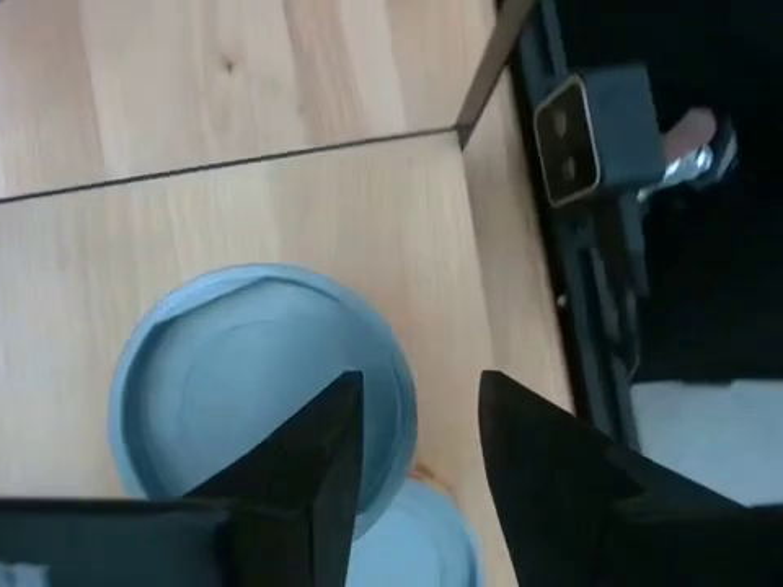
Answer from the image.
the blue-grey round lid located at (415, 551) forward distance from tips along the approach axis:
28 mm
